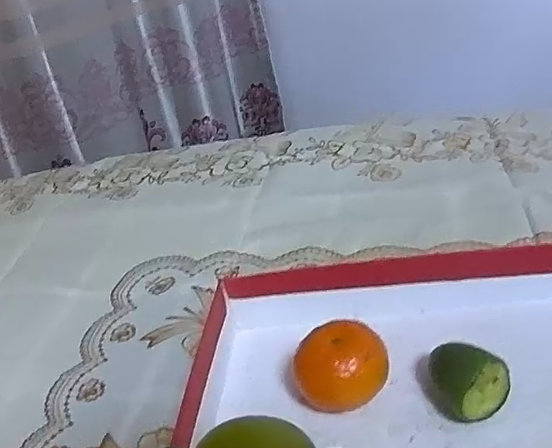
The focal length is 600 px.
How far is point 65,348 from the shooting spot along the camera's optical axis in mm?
363

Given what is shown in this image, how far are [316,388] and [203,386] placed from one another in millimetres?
55

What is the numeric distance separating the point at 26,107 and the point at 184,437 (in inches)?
33.00

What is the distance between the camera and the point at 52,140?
3.155 ft

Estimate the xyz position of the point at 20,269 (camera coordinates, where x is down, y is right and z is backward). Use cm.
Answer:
(3.3, -21.2, -46.8)

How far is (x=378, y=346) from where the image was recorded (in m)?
0.273

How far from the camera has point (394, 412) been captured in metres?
0.267

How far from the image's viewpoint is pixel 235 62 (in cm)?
131.7

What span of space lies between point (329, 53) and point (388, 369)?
1059mm

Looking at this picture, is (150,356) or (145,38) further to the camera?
(145,38)

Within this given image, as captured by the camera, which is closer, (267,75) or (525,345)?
(525,345)

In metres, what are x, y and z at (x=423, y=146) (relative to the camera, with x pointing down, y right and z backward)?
(-0.074, 0.135, -0.542)

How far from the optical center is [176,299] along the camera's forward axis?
38.7cm

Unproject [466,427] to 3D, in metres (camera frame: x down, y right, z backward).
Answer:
(0.090, 0.087, -0.251)

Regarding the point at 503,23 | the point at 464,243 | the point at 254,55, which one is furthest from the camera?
the point at 254,55

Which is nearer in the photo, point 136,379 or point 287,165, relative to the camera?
point 136,379

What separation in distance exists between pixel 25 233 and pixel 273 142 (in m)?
0.257

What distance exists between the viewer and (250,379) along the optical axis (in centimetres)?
30.4

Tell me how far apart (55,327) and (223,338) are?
13.7cm

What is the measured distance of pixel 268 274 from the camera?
333 mm

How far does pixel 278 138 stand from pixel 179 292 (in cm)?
26.4

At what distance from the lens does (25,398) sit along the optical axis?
0.324 meters

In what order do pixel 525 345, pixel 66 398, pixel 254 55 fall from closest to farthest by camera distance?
pixel 525 345, pixel 66 398, pixel 254 55
